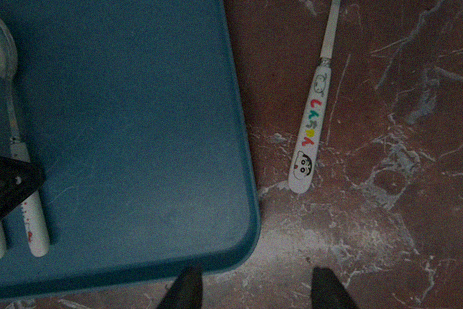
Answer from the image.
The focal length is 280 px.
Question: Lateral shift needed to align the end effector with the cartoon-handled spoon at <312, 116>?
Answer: Right: 0.037 metres.

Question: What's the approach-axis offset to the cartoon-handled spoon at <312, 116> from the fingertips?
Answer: 0.108 metres.

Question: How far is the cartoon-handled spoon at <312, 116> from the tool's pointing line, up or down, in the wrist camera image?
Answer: Up: 0.006 metres.

